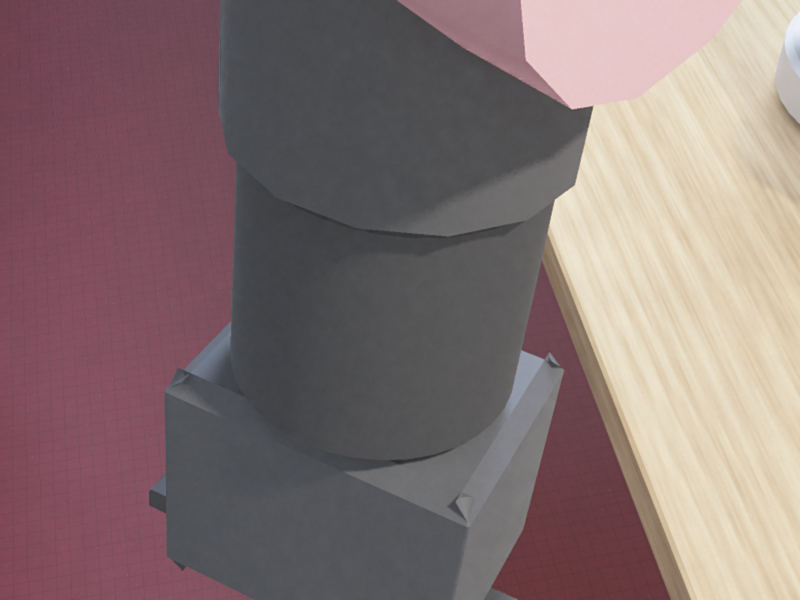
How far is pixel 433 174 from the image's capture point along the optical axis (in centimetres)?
19.2

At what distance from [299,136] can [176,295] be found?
175.2 cm

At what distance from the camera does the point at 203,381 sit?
25.1 cm

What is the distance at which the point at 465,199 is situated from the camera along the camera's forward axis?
19.6cm

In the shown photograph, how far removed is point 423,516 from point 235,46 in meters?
0.094

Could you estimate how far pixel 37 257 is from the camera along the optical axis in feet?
6.450

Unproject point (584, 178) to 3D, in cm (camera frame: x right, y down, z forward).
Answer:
(10.8, -7.1, 75.4)

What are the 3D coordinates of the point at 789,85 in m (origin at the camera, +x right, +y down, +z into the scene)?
(0.237, -0.131, 0.782)

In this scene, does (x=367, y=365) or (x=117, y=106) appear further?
(x=117, y=106)

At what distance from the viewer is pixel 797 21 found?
798mm

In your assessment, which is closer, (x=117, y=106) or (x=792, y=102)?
(x=792, y=102)

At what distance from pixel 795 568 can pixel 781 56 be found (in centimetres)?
35.1

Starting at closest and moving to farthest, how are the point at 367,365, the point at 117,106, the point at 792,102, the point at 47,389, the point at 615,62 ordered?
1. the point at 615,62
2. the point at 367,365
3. the point at 792,102
4. the point at 47,389
5. the point at 117,106

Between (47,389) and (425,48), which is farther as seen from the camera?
(47,389)

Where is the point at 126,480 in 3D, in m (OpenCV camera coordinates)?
(-0.362, 0.239, 1.700)

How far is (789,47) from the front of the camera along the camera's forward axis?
0.784 metres

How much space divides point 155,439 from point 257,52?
1.599 meters

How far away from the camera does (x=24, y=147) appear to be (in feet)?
6.991

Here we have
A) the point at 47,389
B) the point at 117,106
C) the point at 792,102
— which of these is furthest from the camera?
the point at 117,106

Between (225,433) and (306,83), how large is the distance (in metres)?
0.088

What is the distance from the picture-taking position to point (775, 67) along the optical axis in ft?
2.702

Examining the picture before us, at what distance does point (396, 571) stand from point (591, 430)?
5.036 feet

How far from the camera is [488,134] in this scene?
18.9cm
